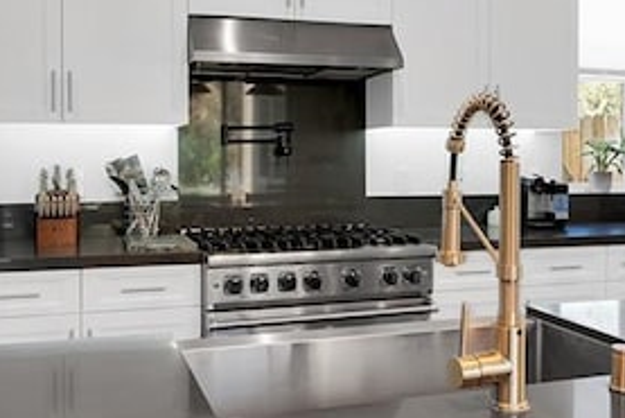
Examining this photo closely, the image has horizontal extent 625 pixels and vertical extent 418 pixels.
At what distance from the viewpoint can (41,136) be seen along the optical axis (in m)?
3.44

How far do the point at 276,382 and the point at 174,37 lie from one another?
2018mm

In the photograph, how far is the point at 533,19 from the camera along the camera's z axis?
385 cm

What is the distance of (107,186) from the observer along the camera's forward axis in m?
3.55

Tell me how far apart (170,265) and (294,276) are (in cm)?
48

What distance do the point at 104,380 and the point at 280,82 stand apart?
105 inches

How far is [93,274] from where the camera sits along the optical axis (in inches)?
114

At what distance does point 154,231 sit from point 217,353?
188 centimetres

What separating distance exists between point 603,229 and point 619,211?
59cm

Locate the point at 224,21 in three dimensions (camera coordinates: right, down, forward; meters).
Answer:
(-0.38, -0.80, 3.31)

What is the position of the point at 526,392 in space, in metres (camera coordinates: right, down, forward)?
(0.33, 0.28, 1.22)

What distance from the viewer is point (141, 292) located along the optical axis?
9.70 feet

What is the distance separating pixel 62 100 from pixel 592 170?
297 cm

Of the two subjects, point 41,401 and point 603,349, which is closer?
point 41,401

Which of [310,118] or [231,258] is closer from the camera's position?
[231,258]

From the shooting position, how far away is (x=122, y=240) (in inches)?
131

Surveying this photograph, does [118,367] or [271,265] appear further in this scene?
[271,265]

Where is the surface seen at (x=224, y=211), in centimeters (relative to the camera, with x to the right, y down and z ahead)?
(-42, 1, 372)

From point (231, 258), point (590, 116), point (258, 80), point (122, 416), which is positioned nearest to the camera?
point (122, 416)

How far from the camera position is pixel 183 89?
129 inches

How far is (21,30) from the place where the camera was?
3.09 m

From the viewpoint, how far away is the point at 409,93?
3619 millimetres

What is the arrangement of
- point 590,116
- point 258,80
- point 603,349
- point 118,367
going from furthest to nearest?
point 590,116 → point 258,80 → point 603,349 → point 118,367
